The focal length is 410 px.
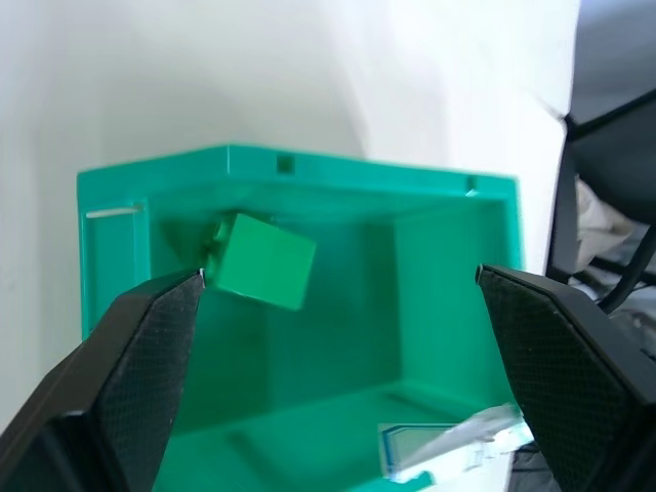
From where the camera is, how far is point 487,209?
21.2 centimetres

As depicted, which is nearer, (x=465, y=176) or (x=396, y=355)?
(x=465, y=176)

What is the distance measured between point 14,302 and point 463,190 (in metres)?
0.194

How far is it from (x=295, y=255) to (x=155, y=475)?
0.392 feet

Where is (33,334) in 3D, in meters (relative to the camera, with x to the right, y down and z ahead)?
(-0.116, 0.036, 0.160)

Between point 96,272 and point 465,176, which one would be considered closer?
point 96,272

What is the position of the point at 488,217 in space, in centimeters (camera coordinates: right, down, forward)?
(8.7, -1.5, 21.2)

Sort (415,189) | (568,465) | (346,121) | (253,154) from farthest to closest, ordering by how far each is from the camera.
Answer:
(346,121) > (415,189) > (253,154) > (568,465)

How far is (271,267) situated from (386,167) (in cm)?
6.7

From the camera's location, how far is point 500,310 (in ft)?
0.298

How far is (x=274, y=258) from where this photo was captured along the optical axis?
182mm

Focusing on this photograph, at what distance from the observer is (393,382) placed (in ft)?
0.838

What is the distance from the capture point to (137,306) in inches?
2.77

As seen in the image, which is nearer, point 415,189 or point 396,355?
point 415,189

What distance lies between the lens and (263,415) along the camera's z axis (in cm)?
20.5

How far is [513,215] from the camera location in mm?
204

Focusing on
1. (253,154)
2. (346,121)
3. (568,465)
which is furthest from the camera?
(346,121)

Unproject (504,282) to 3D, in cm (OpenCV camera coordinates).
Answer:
(4.0, 0.8, 8.9)

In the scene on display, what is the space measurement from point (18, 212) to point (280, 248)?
0.350 feet

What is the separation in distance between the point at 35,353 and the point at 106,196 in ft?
0.261

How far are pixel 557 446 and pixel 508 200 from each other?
15.6 centimetres

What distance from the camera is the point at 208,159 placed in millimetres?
119

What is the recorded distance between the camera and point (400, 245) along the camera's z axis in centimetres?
26.3
